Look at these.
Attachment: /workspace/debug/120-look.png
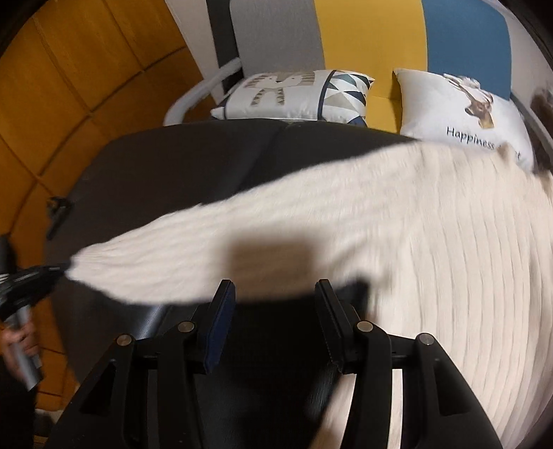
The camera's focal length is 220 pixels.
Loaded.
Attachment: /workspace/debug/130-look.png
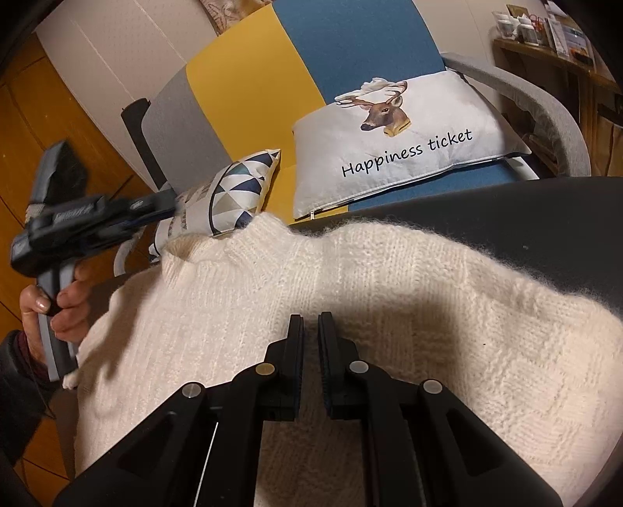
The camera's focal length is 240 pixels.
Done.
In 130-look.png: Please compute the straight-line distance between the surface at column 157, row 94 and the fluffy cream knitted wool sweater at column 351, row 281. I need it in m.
About 1.302 meters.

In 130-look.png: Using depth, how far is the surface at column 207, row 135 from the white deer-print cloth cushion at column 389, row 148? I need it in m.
About 0.635 meters.

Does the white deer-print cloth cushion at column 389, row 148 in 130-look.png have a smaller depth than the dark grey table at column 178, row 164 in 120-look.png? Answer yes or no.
No.

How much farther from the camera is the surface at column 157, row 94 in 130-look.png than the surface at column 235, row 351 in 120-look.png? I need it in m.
0.639 meters.

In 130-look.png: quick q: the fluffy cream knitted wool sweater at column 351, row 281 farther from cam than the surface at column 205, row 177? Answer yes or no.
No.

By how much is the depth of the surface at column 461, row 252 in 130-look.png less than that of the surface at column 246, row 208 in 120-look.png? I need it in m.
0.126 meters.

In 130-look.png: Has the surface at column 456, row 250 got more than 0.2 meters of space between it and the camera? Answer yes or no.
No.

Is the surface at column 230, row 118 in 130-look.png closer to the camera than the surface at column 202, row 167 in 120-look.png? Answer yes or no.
No.

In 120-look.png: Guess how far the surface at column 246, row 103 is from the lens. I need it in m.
About 0.570 meters.

